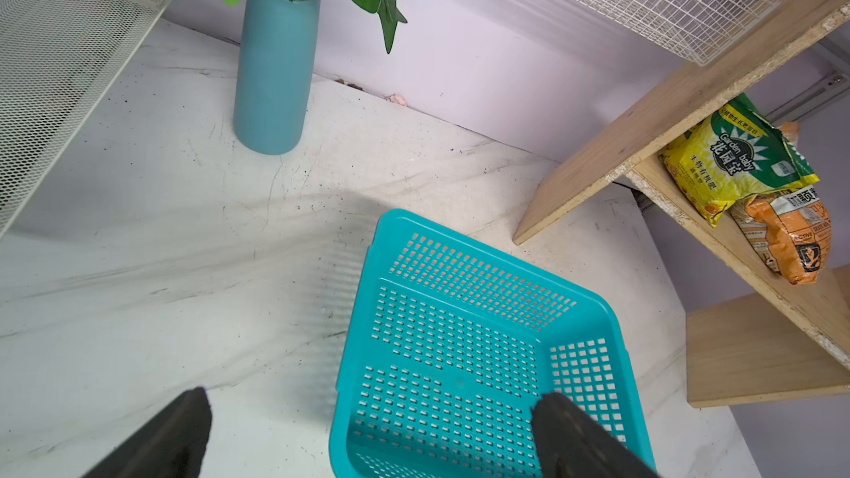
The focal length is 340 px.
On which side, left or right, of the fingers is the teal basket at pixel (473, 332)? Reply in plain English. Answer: Looks like right.
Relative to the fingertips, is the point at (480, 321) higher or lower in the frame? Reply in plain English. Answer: The point at (480, 321) is higher in the frame.
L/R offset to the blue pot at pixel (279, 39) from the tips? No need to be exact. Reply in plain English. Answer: Estimate: 11 centimetres left.
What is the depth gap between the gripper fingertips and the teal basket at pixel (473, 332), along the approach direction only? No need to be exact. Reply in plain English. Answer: Around 30 centimetres forward.
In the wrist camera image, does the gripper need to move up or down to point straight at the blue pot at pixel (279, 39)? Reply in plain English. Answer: Looks like up.
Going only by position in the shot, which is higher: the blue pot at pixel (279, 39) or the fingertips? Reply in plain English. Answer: In the shot, the blue pot at pixel (279, 39) appears higher than the fingertips.
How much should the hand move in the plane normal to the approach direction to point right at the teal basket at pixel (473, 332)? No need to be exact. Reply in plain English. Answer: It's 13 centimetres right and 26 centimetres down in the gripper's frame.
